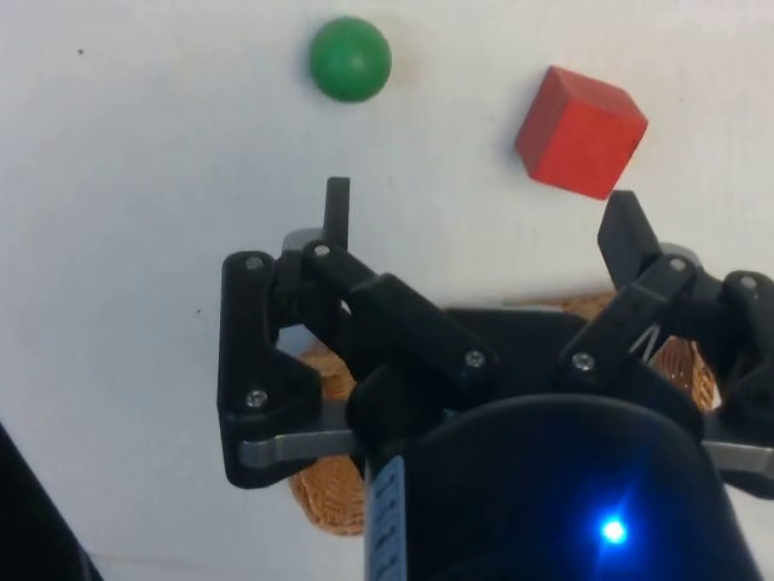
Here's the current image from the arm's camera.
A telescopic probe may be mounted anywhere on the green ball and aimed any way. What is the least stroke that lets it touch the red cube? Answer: 0.089 metres
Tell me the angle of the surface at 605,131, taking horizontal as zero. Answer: 3°
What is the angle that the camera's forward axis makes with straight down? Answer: 36°
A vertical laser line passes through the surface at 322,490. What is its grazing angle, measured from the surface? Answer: 23°
